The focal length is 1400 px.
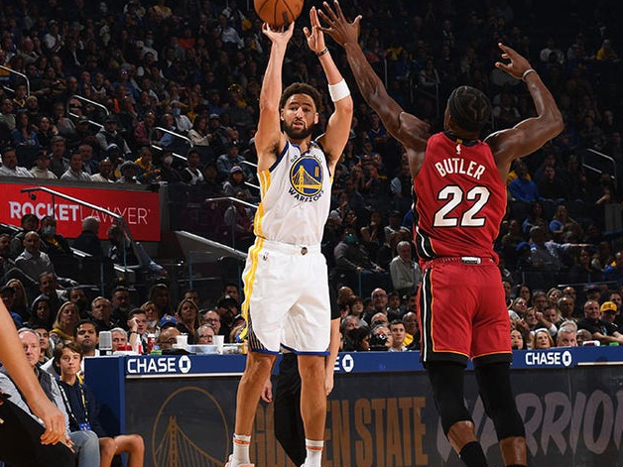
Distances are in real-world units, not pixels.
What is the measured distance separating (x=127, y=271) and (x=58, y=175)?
2.58m

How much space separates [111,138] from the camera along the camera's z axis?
21.1 m

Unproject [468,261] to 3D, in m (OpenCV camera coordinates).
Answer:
(0.79, 0.14, 7.05)

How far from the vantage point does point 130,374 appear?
11.1 meters

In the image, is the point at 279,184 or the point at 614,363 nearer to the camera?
the point at 279,184

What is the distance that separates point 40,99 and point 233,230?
454cm

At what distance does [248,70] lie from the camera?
25874mm

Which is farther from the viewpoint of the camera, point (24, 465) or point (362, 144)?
point (362, 144)

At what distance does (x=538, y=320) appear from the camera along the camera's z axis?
16938mm

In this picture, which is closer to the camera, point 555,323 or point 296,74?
point 555,323

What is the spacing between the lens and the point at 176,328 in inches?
510

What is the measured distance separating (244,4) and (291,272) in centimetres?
2135

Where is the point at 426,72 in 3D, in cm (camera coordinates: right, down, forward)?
(228, -321, 2802)

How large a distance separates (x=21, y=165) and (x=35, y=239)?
363cm

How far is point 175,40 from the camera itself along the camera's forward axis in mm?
25501

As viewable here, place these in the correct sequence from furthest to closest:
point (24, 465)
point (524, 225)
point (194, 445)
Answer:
point (524, 225) → point (194, 445) → point (24, 465)

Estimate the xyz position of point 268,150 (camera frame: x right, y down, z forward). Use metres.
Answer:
(-0.26, -0.50, 8.37)

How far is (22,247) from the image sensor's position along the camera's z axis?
1568cm

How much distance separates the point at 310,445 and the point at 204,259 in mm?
9315

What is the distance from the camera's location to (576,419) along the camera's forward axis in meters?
13.7

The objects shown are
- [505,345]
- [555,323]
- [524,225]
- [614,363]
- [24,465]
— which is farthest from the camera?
[524,225]

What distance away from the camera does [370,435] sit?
12467 mm

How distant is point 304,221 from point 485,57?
21214 millimetres
